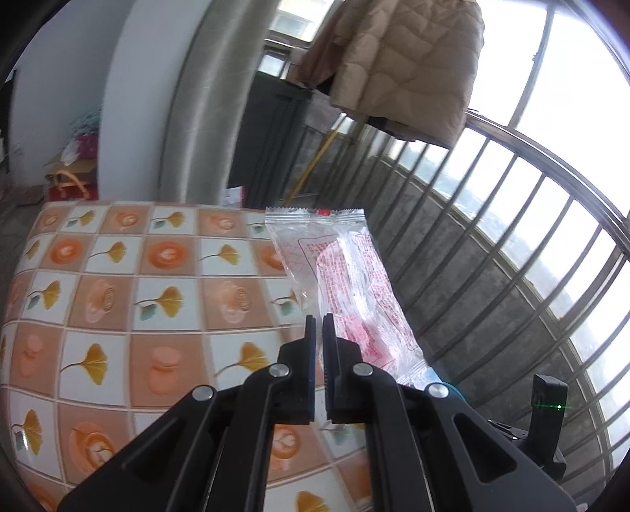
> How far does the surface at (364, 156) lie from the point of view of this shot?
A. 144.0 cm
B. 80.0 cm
A
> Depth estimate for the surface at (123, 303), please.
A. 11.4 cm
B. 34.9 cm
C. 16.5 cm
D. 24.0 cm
D
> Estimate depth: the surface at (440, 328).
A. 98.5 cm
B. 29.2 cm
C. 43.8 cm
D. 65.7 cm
A
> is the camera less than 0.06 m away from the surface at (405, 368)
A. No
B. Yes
A
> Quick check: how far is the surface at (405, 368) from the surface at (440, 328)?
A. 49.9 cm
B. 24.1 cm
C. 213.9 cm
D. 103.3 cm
D
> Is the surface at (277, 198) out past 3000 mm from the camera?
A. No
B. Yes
A
